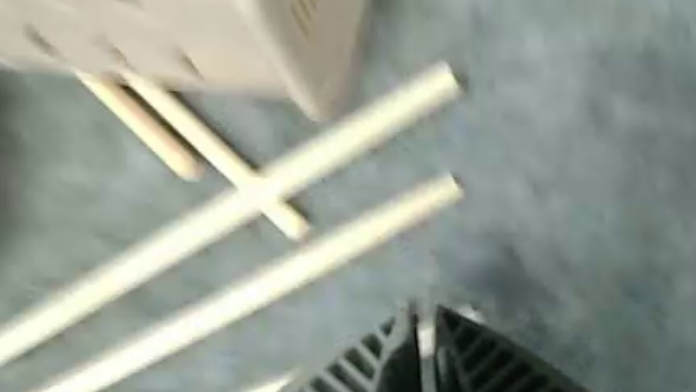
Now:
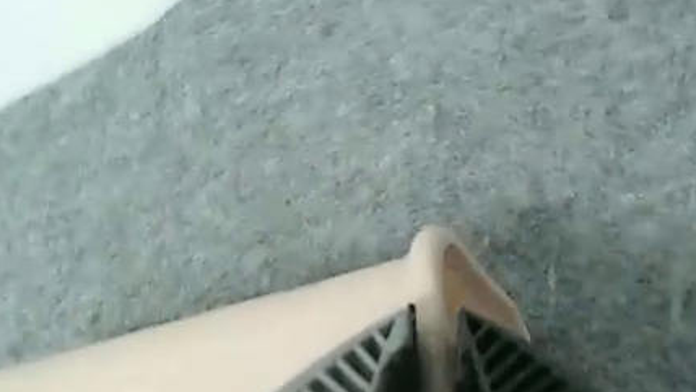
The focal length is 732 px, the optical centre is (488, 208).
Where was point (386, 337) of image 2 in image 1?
on the gripper
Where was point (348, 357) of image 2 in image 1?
on the gripper
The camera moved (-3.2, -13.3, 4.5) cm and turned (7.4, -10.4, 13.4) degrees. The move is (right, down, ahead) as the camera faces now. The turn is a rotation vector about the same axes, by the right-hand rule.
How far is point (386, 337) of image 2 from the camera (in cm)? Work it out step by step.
Match in image 1: it moves with the camera, so can't triangulate
Estimated depth ≈ 12.1 cm
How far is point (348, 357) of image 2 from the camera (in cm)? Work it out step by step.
Match in image 1: it moves with the camera, so can't triangulate
Estimated depth ≈ 11.4 cm
